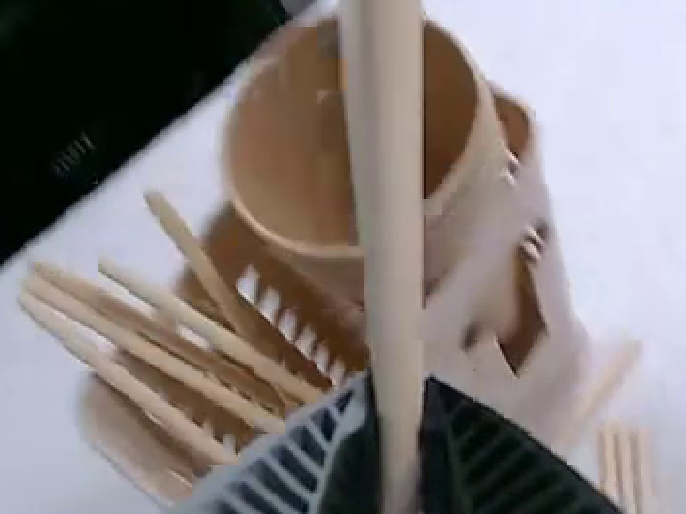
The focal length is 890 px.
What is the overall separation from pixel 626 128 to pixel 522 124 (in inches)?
6.32

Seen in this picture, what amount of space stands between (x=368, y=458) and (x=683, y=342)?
25.5 centimetres

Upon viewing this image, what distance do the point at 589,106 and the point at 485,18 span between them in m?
0.07

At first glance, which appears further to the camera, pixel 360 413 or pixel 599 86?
pixel 599 86

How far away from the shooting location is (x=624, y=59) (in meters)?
0.40

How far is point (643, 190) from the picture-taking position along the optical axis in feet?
1.22

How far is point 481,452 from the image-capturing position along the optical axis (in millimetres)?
116

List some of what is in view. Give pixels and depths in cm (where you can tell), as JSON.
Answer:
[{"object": "basket", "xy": [491, 266]}, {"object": "top paper cup", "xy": [313, 149], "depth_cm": 27.1}]

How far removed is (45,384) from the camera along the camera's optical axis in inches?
18.20

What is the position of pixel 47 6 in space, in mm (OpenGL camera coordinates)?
(-224, 191, -699)

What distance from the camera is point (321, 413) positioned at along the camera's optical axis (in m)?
0.13

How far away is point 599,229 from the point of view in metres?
0.37

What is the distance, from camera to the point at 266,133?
0.848 feet

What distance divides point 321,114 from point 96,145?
595 mm

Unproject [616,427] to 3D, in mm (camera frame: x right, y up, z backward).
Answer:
(107, -67, -342)

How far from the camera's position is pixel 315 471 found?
0.372 feet

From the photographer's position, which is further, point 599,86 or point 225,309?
point 599,86

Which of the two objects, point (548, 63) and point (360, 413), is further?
point (548, 63)
